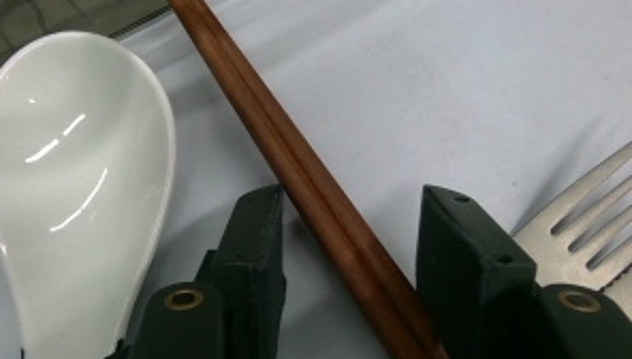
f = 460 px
In this picture, how far from the camera is the spot at pixel 389,154 (centimetres)? Leave out the unit.
12.4
Measure the spot at pixel 569,274 to the spot at pixel 366,146, straight line. Answer in centimetres. Leave out the unit.
5.9
is the spot at pixel 575,73 more distant from the lens than the spot at pixel 297,306
yes
Which is nearer to the camera, would you say: the spot at pixel 609,37 or the spot at pixel 88,199?
spot at pixel 88,199
Estimate depth: the spot at pixel 366,146. Answer in centimetres. Leave out the unit.
12.4
